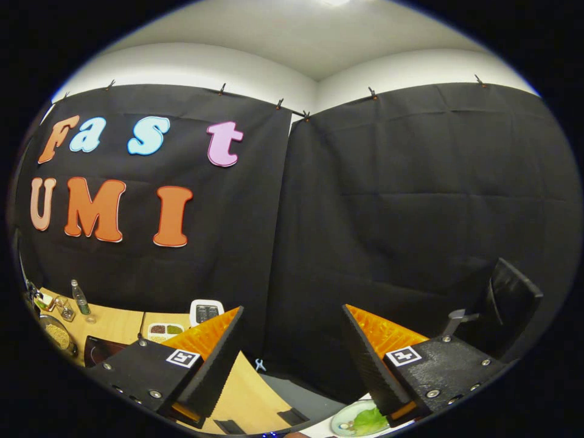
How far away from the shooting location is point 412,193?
0.531 metres

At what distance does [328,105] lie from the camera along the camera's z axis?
1842 mm

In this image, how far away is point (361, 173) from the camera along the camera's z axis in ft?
2.317

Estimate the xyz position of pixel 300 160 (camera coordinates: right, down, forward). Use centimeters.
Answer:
(4.8, -36.0, 101.9)

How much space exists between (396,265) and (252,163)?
82.5cm

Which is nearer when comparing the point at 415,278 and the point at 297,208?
the point at 415,278

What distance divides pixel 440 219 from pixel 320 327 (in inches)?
26.38

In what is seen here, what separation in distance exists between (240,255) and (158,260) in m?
0.409

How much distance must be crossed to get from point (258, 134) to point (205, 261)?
79.1 cm

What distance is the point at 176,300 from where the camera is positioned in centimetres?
73.5

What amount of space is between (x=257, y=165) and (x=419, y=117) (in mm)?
799

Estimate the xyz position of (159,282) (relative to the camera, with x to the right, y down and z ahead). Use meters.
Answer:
(-0.611, 0.328, 0.701)

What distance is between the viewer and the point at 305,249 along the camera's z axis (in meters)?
0.884

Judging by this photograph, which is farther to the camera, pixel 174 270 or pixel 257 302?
pixel 257 302

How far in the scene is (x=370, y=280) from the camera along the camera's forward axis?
600mm

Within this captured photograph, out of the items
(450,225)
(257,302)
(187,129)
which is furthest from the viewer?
(257,302)

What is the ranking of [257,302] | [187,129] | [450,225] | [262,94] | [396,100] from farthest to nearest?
1. [262,94]
2. [257,302]
3. [187,129]
4. [396,100]
5. [450,225]

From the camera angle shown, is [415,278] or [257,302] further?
[257,302]

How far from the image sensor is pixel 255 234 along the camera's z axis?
96.4 cm

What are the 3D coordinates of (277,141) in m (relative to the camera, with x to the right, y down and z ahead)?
(-0.080, -0.498, 1.019)

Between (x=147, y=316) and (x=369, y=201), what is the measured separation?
3.489 feet

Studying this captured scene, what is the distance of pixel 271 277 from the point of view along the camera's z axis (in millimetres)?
1028

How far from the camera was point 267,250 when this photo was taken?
1002 millimetres
